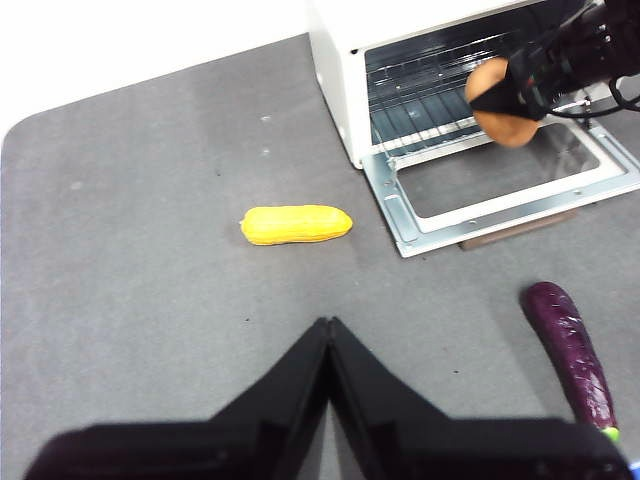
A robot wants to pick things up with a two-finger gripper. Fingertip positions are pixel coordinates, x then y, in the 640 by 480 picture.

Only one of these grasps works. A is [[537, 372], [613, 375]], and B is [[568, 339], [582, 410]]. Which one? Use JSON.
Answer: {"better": "A", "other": "too_narrow"}

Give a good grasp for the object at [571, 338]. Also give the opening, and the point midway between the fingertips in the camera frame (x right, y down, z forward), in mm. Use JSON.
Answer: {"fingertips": [[524, 358], [603, 336]], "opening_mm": 81, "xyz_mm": [230, 104, 445]}

